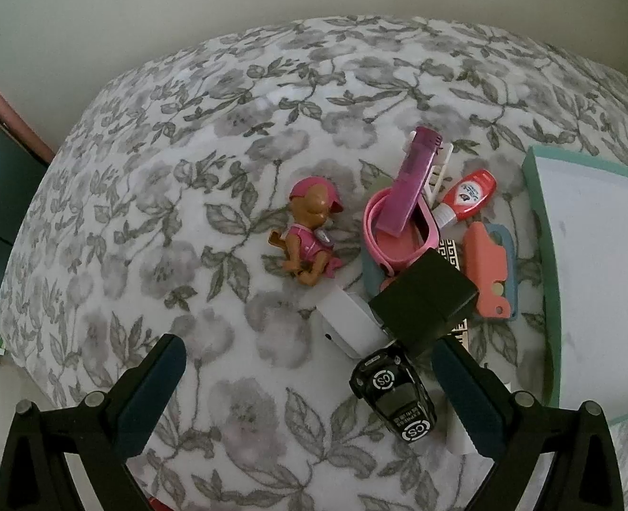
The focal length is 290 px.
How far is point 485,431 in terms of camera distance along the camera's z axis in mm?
64

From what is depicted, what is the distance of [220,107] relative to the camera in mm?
334

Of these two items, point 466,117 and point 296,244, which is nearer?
point 296,244

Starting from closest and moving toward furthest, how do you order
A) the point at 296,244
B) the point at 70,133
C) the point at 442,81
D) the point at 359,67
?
1. the point at 296,244
2. the point at 442,81
3. the point at 359,67
4. the point at 70,133

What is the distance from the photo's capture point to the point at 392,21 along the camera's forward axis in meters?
0.346

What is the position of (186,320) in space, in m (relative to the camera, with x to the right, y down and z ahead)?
(-0.110, 0.056, 0.230)

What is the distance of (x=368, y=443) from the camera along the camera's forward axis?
0.549 ft

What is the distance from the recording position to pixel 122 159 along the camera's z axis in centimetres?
35.2

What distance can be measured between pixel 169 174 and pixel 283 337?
23.5 cm

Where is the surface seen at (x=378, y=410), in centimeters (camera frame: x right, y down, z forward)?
(3.5, 8.4, 14.0)

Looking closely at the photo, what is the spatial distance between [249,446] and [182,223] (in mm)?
214

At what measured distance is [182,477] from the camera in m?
0.175

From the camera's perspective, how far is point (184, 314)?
0.233 meters

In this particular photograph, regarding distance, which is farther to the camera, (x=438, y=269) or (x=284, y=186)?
(x=284, y=186)

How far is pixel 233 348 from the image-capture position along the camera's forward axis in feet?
0.698

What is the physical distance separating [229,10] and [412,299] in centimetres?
61.1

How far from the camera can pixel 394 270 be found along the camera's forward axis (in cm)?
18.3

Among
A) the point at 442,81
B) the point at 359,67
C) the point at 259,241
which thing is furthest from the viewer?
the point at 359,67

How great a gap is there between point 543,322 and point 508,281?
0.052 meters

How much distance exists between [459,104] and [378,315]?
248 mm

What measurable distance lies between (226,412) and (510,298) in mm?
222

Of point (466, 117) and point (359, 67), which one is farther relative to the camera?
point (359, 67)

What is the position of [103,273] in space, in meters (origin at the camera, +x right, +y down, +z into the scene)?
(-0.246, 0.021, 0.275)
